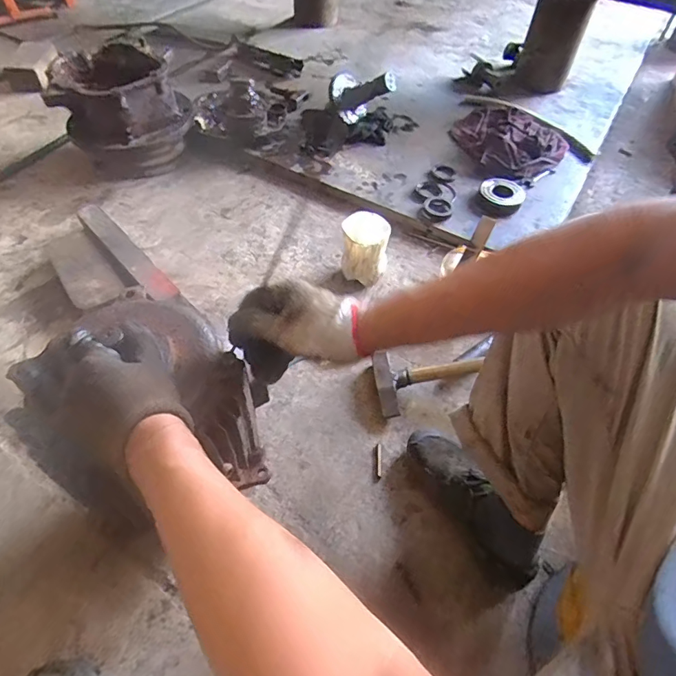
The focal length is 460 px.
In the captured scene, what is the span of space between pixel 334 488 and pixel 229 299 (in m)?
0.43

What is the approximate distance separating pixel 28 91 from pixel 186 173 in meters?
0.65

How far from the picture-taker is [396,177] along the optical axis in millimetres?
1145

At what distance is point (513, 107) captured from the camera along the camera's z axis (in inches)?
51.18

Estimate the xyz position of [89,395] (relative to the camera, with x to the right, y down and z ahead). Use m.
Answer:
(-0.195, 0.045, 0.362)

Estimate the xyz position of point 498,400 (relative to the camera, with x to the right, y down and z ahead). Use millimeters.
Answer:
(196, 77, 564)

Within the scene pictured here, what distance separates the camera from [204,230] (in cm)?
104.5

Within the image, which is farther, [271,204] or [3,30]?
[3,30]

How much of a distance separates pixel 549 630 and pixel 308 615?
1.708 feet

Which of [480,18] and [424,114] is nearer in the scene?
[424,114]

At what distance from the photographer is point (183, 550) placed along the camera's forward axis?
0.965 ft

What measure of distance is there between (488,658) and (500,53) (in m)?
1.64

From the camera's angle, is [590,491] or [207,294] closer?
[590,491]

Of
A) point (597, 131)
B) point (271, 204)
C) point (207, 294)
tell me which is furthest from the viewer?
point (597, 131)

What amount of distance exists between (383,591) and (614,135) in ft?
4.37

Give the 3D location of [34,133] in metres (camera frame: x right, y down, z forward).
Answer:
(-0.827, -0.557, 1.252)

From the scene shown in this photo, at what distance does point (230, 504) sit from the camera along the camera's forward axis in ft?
1.03

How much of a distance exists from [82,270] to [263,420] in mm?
477

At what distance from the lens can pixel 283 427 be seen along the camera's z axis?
0.77 m

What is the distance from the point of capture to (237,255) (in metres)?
1.01

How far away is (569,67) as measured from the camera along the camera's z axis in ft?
4.80

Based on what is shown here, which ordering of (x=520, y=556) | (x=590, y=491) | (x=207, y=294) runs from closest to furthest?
1. (x=590, y=491)
2. (x=520, y=556)
3. (x=207, y=294)

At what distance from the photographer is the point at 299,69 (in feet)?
4.67
